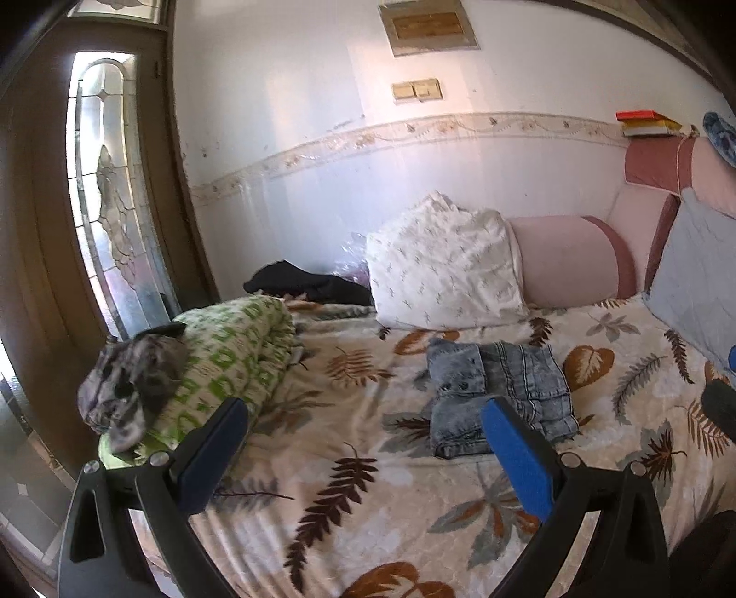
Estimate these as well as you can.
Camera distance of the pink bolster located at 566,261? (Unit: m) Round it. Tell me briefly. Depth: 0.61 meters.
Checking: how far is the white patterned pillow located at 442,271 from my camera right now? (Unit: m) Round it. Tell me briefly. 0.63 meters.
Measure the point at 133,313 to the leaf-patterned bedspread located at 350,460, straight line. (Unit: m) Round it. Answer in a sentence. It's about 0.95 meters.
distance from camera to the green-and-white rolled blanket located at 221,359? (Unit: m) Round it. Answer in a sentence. The green-and-white rolled blanket located at 221,359 sits about 0.39 meters away.
